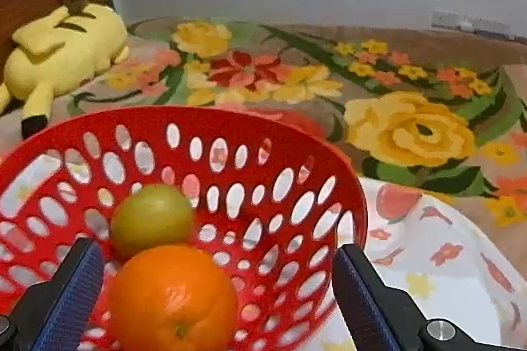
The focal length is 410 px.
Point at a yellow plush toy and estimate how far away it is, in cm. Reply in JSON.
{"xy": [63, 51], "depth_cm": 100.6}
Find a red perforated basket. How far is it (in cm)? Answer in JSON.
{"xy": [161, 114], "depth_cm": 33.6}
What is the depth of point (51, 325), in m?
0.08
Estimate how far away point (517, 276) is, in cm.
40.5
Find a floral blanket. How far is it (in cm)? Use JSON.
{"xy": [426, 124], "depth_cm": 86.1}
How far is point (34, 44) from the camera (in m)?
0.96
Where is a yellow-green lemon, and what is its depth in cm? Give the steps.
Location: (151, 220)
Endpoints: (109, 229), (191, 206)
Size in the image = √((191 − 109)² + (229 − 206)²) = 85 px
Real size ≈ 6.5 cm
Distance from the camera = focal length × real size ÷ size in the image = 410 × 6.5 ÷ 85 = 31.4 cm
